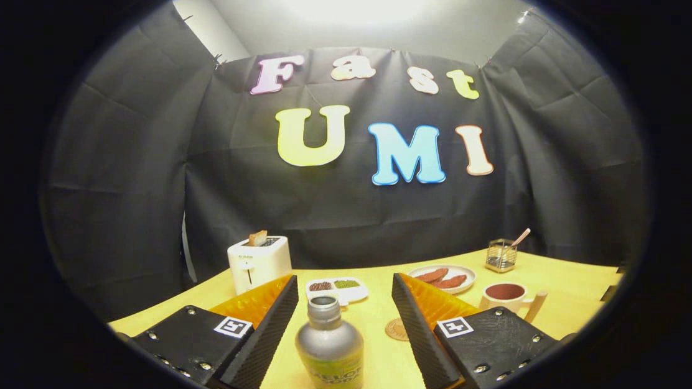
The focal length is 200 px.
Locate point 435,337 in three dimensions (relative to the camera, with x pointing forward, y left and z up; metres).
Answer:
(0.060, -0.039, -0.071)

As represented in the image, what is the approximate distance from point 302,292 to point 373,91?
97.9 centimetres

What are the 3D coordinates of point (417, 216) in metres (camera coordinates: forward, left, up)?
(0.789, -0.292, -0.102)

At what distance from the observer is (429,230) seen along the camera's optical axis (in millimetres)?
785

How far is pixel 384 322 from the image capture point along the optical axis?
0.340 meters

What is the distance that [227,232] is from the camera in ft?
2.415

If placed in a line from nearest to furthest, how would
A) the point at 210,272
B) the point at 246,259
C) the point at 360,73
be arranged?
1. the point at 246,259
2. the point at 210,272
3. the point at 360,73

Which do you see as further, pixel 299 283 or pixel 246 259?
pixel 299 283

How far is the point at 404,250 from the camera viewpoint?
770 mm

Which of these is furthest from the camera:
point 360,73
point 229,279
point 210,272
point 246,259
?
point 360,73

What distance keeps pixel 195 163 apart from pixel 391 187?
0.895m

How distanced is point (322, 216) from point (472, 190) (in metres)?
0.683

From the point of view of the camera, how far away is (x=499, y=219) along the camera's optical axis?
81.0 cm

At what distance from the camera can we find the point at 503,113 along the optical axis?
82.6cm

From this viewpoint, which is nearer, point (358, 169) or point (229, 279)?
point (229, 279)

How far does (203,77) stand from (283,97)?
0.585 metres

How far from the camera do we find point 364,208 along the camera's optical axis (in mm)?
781

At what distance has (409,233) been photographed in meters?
0.779

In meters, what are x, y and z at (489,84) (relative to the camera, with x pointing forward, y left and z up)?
(0.885, -0.932, 0.828)

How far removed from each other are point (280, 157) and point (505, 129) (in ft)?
3.912

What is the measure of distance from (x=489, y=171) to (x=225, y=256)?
1314mm

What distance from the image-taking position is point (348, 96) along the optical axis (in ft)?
2.760
